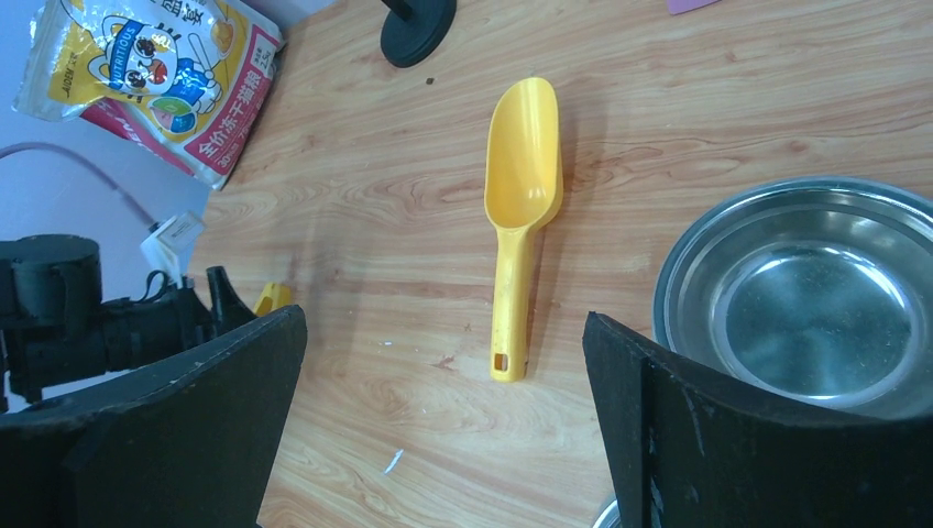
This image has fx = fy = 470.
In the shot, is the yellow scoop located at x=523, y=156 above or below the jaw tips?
In the shot, the yellow scoop located at x=523, y=156 is above the jaw tips.
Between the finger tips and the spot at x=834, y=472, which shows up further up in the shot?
In the shot, the finger tips appear further up.
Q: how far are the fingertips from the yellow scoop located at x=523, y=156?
It's 0.249 metres.
